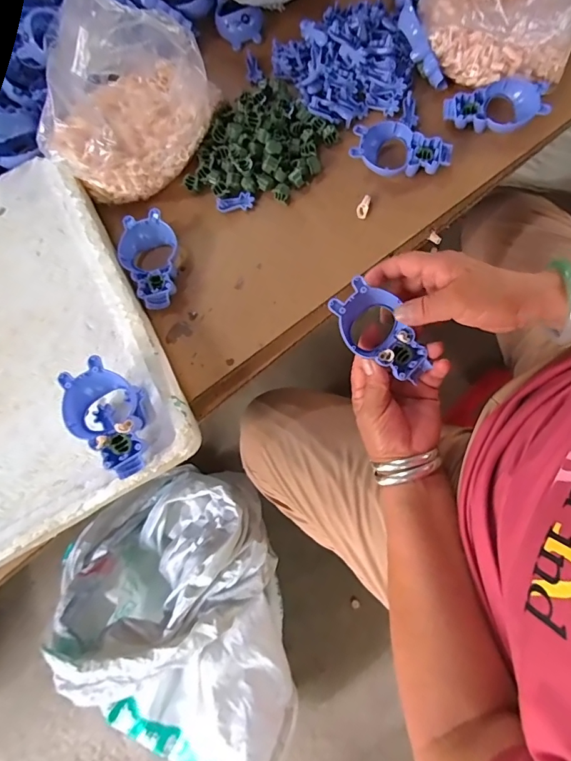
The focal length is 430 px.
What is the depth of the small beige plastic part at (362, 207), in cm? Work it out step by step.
Edge pixels: (369, 195), (358, 219)
Physical size ≈ 2.8 cm
Size in the image = √((369 - 358)² + (219 - 195)²) = 26 px
Distance from the camera = focal length · physical size / size in the image = 430 · 2.8 / 26 = 46.3 cm
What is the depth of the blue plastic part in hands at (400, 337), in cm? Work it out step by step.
Edge pixels: (352, 281), (431, 367)
Physical size ≈ 10.3 cm
Size in the image = √((431 - 352)² + (367 - 281)²) = 117 px
Distance from the camera = focal length · physical size / size in the image = 430 · 10.3 / 117 = 37.9 cm
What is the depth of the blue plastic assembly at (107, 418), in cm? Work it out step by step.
Edge pixels: (58, 376), (144, 463)
Physical size ≈ 10.9 cm
Size in the image = √((144 - 58)² + (463 - 376)²) = 122 px
Distance from the camera = focal length · physical size / size in the image = 430 · 10.9 / 122 = 38.4 cm
